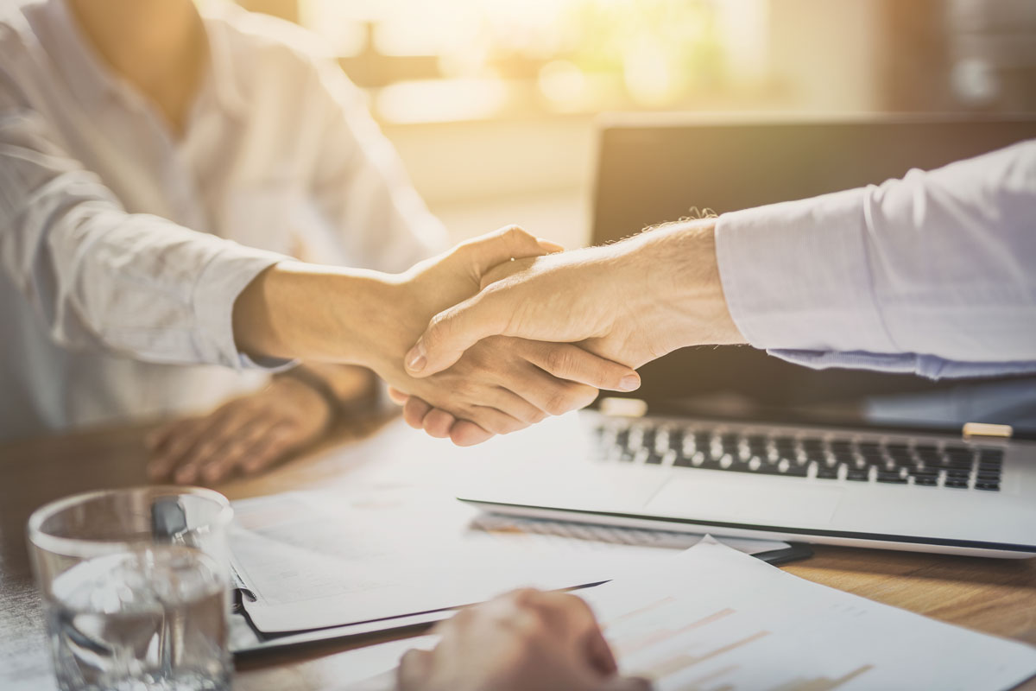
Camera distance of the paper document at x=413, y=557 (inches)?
29.1 in.

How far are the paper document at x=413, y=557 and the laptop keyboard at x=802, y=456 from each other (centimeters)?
23.8 cm.

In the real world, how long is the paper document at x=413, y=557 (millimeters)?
285 mm.

